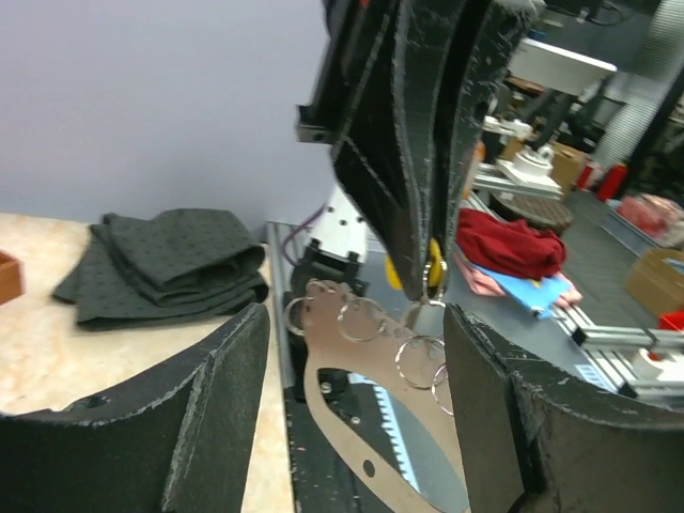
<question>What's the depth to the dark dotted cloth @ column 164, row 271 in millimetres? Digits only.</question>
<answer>596</answer>
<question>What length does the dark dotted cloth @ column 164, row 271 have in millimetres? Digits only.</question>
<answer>249</answer>
